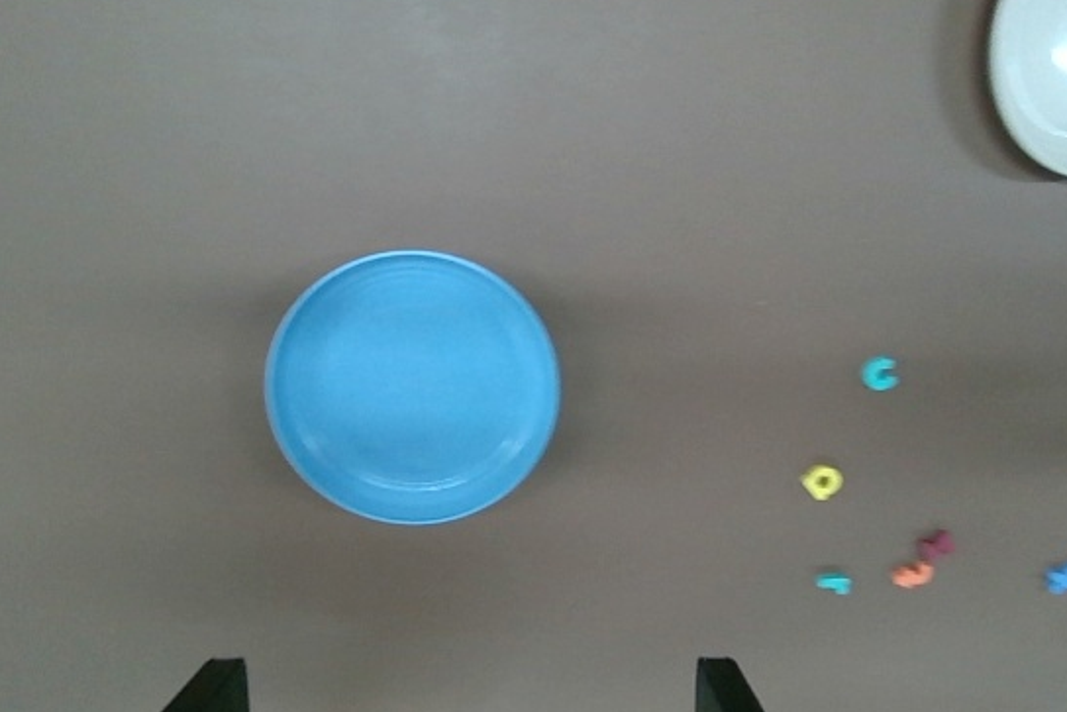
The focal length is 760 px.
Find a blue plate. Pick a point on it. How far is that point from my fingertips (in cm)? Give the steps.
Where the fingertips would meet: pixel (474, 674), depth ≈ 16.4 cm
Blue plate: pixel (412, 373), depth ≈ 53.8 cm
Forward = object depth - fingertip depth = 53.8 - 16.4 = 37.4 cm
Right of the fingertips ≈ -6.7 cm
Down from the fingertips ≈ -7.2 cm
Total distance = sqrt(forward^2 + right^2 + down^2) = sqrt(37.4^2 + (-6.7)^2 + (-7.2)^2) = 38.7 cm
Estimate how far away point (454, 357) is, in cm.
53.8
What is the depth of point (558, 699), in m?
0.646
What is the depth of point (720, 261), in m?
0.542
